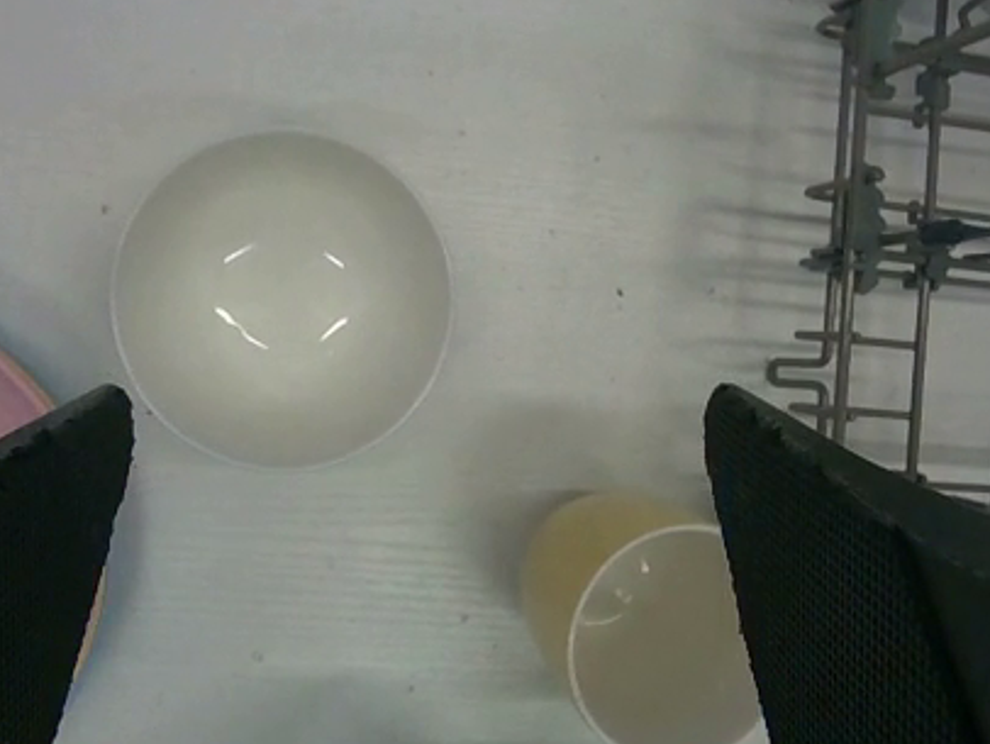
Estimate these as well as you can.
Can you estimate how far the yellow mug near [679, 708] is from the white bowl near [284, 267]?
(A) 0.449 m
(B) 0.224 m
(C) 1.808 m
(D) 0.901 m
(B)
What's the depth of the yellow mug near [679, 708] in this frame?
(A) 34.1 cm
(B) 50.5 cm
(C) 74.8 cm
(A)
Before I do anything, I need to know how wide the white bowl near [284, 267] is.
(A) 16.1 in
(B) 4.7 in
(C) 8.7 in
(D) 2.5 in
(B)
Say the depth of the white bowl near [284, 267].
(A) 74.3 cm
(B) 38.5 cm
(B)
